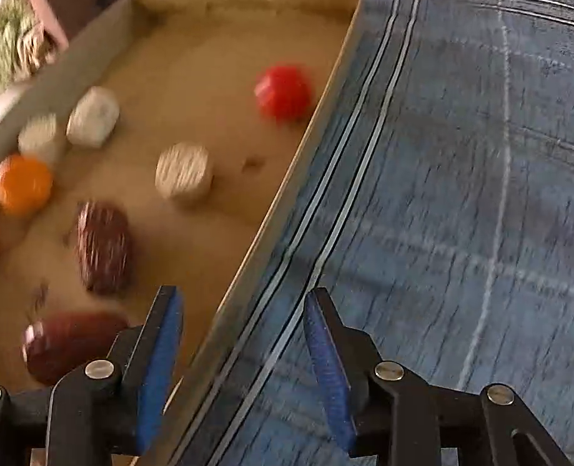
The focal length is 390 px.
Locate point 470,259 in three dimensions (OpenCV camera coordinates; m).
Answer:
(0.076, 0.012, 0.147)

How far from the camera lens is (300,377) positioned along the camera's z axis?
135 millimetres

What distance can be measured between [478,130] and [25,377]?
255mm

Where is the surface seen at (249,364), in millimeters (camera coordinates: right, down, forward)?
(-13, 50, 139)

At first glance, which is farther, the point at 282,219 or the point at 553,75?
the point at 553,75

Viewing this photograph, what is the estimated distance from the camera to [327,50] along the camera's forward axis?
223 millimetres

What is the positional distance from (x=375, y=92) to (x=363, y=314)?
0.412 feet

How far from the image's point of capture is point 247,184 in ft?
0.59

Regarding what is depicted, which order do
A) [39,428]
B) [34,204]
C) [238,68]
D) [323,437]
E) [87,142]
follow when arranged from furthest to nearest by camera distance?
[238,68], [87,142], [34,204], [323,437], [39,428]

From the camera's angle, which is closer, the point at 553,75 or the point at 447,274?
the point at 447,274

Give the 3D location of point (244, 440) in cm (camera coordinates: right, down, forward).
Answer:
(-1.3, 7.6, 12.4)

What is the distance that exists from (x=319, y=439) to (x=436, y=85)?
18.8 cm

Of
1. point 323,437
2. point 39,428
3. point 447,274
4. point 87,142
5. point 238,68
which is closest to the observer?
point 39,428

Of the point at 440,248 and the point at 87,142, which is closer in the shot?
the point at 440,248

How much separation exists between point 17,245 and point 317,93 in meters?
0.19

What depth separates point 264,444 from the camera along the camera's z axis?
12.3 centimetres

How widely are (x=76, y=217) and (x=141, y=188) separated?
0.04 m

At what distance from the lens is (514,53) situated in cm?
20.2

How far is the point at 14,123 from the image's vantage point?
0.656 ft

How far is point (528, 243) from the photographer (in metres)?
0.14

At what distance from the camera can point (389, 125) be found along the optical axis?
0.618 ft

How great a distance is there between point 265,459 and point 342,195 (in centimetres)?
11.5

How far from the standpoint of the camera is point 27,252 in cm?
17.7
